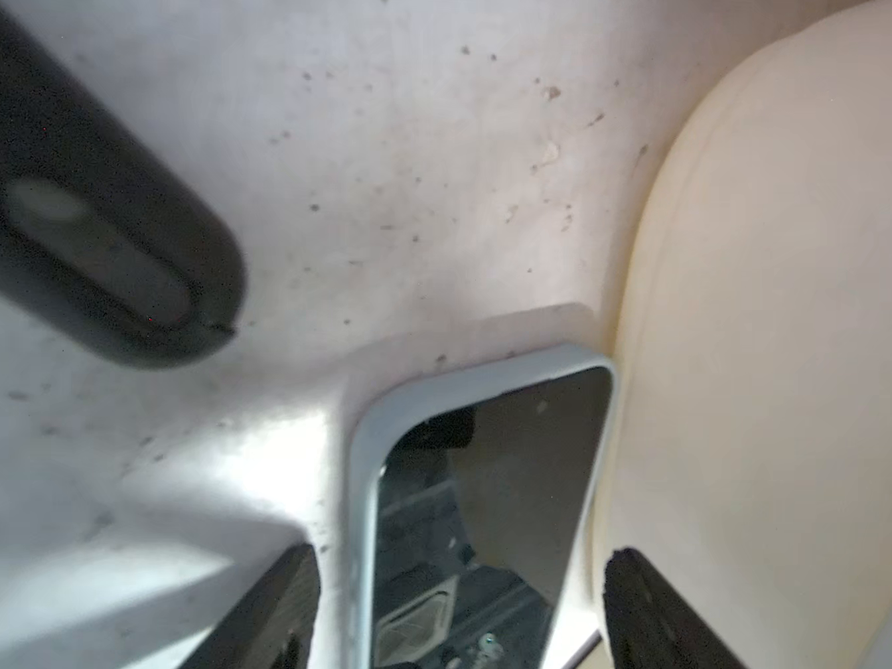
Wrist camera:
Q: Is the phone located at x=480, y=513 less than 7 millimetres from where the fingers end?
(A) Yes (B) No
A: B
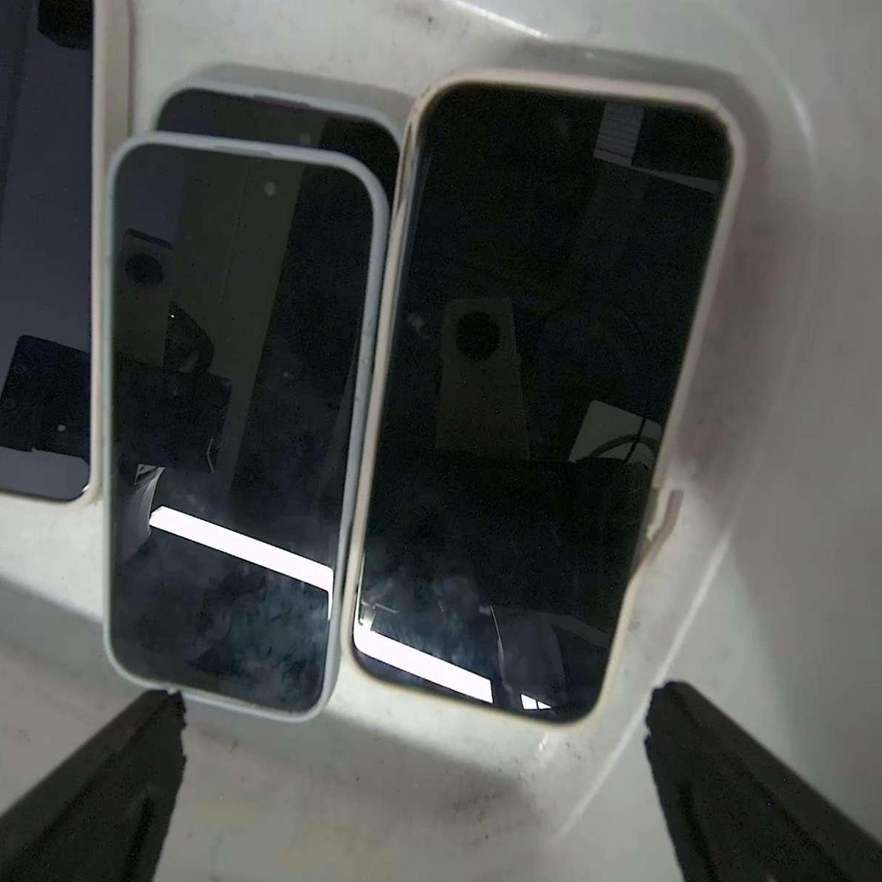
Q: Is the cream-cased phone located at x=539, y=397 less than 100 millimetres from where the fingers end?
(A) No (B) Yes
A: B
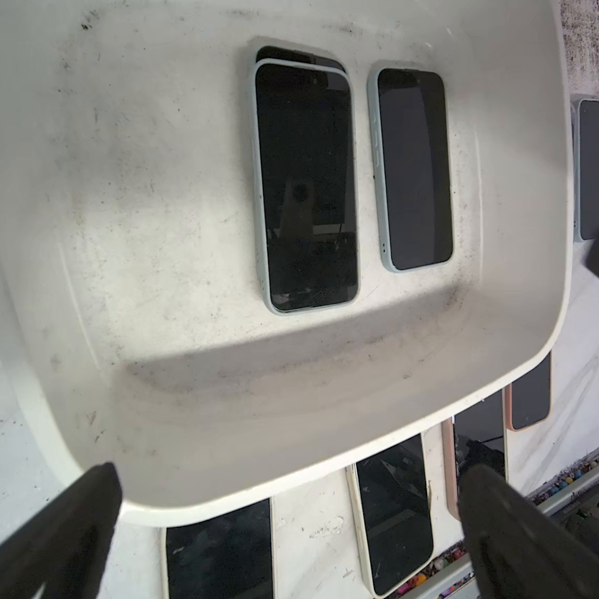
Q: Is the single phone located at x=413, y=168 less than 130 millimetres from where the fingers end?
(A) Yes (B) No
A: B
